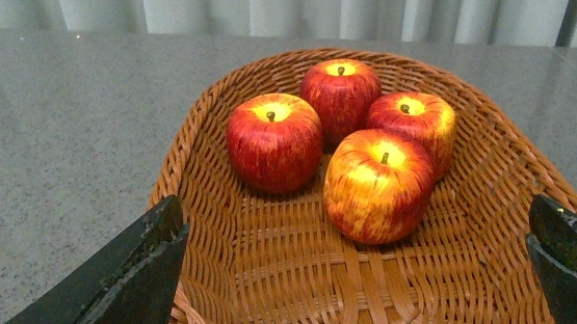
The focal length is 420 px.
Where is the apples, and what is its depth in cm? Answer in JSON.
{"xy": [379, 184], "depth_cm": 24.2}
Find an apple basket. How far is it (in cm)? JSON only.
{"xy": [292, 296], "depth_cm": 23.8}
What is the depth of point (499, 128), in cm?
30.4
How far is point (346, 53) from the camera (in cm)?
41.8
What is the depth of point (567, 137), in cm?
41.5
